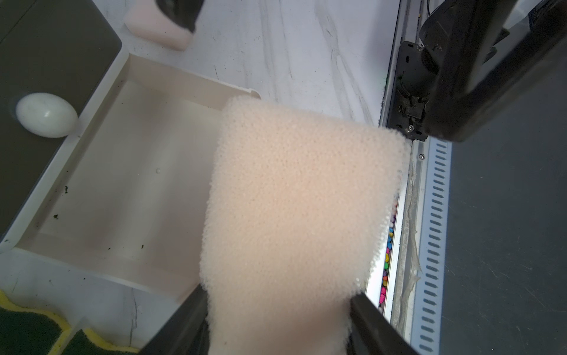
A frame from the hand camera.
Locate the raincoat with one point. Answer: no raincoat in this image
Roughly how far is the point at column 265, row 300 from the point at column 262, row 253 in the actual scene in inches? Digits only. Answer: 0.7
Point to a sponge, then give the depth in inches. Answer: column 300, row 200, 2.8 inches
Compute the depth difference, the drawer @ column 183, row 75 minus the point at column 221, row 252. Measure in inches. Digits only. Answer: 5.7
